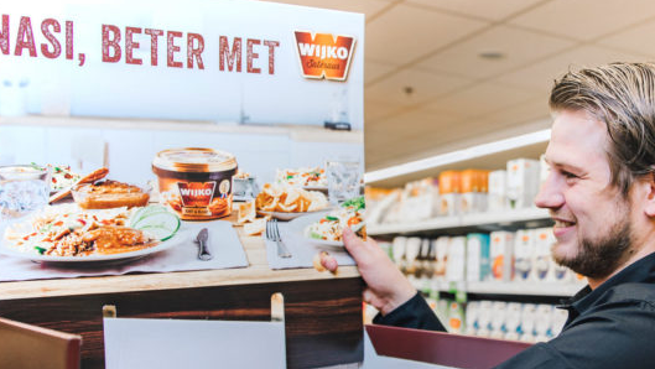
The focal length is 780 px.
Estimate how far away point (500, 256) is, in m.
3.883
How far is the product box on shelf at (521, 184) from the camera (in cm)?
373.8
